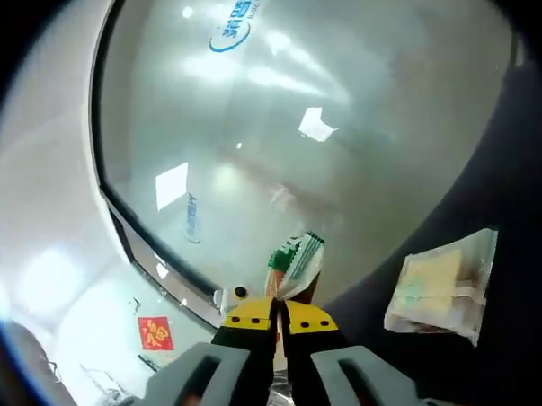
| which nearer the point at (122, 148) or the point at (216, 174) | the point at (216, 174) |
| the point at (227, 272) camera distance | 69.8 cm |
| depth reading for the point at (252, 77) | 31.9 cm |
